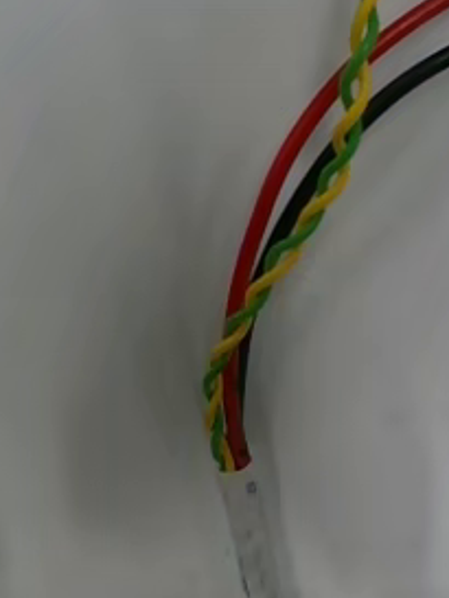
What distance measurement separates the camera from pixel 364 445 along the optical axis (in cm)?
10.9

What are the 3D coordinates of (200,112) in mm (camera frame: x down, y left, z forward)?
(-20, 3, 94)

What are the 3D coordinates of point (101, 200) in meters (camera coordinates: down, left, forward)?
(-0.011, 0.014, 0.098)

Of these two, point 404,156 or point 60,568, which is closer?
point 404,156

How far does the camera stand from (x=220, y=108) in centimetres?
9.3

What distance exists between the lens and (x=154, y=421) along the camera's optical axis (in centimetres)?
10.9

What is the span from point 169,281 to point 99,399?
0.02 meters

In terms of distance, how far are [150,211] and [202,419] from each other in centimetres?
2.7

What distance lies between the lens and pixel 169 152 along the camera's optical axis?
9.5 cm

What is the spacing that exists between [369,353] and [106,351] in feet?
0.10

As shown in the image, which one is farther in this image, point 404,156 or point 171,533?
point 171,533

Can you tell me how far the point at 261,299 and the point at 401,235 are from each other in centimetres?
1.7

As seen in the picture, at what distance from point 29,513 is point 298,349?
0.04 m

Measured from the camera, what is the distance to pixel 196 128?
94 mm

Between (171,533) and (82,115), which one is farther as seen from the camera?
(171,533)

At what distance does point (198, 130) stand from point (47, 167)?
1.8 centimetres

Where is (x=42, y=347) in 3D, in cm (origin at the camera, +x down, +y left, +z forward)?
(0.6, 2.2, 10.5)

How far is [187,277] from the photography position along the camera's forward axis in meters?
0.10

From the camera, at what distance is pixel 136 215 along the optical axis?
0.10 meters

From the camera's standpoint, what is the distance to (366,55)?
0.290 ft

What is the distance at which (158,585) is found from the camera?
0.12 meters
